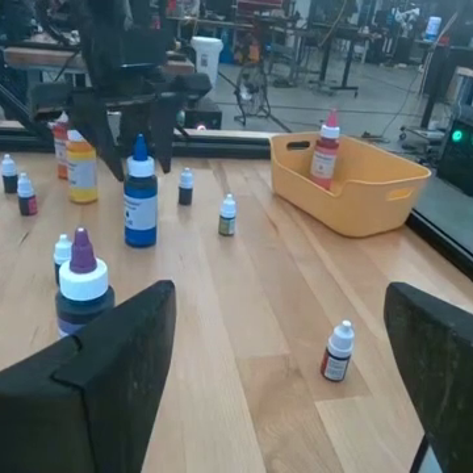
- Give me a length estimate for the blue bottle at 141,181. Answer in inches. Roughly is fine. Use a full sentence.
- The physical length of the blue bottle at 141,181 comes to roughly 4 inches.
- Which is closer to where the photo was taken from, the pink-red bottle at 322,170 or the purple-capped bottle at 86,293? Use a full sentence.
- In the depth comparison of the pink-red bottle at 322,170 and the purple-capped bottle at 86,293, the closer one is the purple-capped bottle.
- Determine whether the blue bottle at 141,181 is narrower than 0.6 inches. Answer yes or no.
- no
